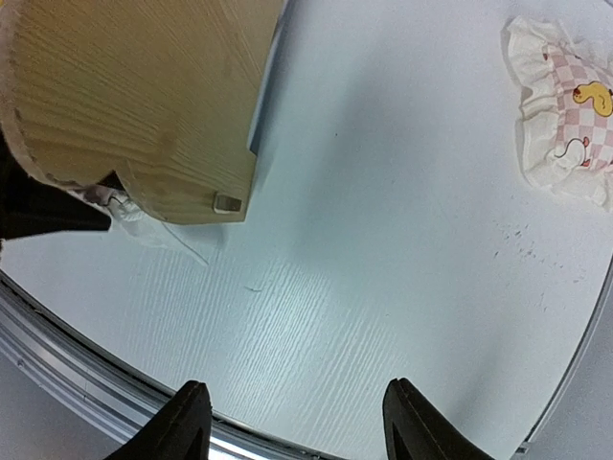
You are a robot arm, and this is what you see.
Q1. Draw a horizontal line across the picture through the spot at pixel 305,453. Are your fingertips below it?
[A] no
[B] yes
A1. A

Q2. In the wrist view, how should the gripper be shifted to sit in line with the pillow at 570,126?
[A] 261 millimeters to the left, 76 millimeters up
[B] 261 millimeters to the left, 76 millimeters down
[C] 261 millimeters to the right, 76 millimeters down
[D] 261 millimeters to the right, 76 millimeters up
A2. D

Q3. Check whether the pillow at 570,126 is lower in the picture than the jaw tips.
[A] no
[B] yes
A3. A

